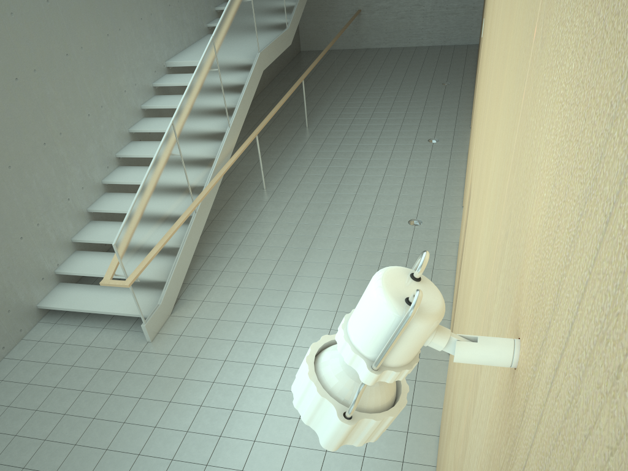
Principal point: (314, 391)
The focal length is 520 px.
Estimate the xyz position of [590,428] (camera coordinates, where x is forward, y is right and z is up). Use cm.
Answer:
(23, 12, -2)

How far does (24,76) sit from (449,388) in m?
5.75

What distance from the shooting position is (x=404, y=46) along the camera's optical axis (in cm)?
1364

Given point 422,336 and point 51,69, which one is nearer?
point 422,336

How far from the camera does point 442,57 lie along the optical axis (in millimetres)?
12614

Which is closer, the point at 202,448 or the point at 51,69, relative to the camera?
the point at 202,448

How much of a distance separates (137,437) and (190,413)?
51cm

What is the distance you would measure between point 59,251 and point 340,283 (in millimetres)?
3446

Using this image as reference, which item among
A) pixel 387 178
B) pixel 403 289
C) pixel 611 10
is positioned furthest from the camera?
pixel 387 178

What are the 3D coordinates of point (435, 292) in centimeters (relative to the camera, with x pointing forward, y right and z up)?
(46, 11, 9)

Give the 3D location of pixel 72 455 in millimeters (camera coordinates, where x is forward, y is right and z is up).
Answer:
(4621, -2140, -572)

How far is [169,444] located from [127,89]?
5534 millimetres

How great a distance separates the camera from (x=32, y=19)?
18.3 feet

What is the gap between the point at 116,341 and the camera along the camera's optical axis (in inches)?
226

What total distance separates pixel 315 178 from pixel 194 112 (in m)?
2.67

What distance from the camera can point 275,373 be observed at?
516 centimetres

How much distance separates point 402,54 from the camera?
43.1 ft

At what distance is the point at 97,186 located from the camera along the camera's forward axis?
6.89 meters

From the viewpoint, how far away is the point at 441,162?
8.35 metres

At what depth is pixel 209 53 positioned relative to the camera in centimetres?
625

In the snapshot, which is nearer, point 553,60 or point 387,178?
point 553,60

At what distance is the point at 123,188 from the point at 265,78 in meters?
6.55

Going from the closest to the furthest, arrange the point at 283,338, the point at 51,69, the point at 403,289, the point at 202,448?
the point at 403,289 < the point at 202,448 < the point at 283,338 < the point at 51,69
